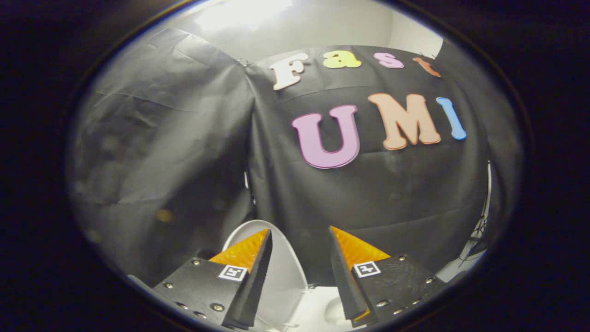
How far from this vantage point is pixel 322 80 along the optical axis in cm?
69.7

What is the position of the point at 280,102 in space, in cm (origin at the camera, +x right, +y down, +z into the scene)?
(-11.1, -46.4, 78.5)

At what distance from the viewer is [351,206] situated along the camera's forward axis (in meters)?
0.632

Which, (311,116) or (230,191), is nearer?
(230,191)

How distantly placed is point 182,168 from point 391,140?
82.2 cm

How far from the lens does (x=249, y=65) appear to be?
0.855 metres

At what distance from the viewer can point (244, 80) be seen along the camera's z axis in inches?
30.80

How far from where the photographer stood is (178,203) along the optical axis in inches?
13.27

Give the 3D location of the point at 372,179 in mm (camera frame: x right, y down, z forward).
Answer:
(322, 36, 613)

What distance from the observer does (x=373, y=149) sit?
61.2 cm

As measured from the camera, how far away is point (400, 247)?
508 mm

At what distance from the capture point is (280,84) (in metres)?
0.770

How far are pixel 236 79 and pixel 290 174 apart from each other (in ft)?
2.536

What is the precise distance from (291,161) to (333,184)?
0.808ft

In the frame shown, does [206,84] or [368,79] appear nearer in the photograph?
[206,84]

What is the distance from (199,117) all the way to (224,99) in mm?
207

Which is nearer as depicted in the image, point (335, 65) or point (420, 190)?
point (420, 190)
